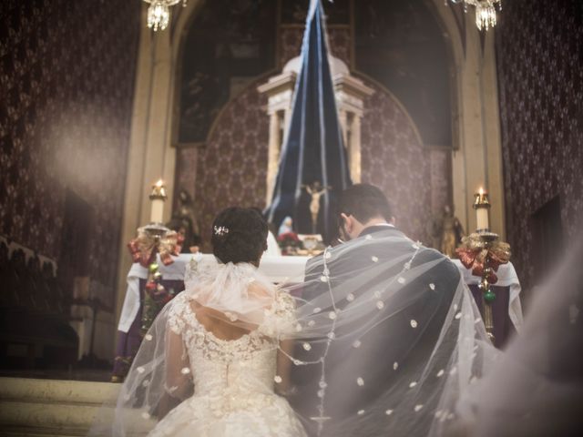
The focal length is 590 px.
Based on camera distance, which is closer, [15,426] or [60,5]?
[15,426]

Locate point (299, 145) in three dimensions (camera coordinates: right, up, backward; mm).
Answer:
(78, 742, -5918)

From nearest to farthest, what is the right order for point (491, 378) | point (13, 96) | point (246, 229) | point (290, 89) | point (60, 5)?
point (491, 378)
point (246, 229)
point (13, 96)
point (60, 5)
point (290, 89)

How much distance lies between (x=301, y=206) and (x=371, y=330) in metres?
3.91

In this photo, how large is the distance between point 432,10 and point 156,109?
434 centimetres

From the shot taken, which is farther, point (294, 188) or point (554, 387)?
point (294, 188)

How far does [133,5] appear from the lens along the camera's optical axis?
838 cm

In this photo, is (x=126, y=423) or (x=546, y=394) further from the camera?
(x=126, y=423)

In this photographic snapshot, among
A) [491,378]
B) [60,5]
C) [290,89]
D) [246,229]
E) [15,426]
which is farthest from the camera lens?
[290,89]

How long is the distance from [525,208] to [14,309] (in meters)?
5.53

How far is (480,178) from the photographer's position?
8.03 metres

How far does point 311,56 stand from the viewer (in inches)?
240

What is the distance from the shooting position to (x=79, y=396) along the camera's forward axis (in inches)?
133

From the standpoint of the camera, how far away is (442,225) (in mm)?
7191

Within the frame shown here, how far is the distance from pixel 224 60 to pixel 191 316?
7.18 meters

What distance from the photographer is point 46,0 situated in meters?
5.63

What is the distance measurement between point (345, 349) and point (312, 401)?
0.73 feet

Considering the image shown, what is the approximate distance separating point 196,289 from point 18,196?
3.61m

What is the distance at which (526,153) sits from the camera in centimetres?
683

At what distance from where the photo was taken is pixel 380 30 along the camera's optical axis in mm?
8695

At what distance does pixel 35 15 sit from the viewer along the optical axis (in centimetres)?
539

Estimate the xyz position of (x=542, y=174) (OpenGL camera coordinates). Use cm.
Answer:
(266, 47, -620)

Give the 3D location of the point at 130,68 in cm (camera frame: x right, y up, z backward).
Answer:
(-227, 212, -827)
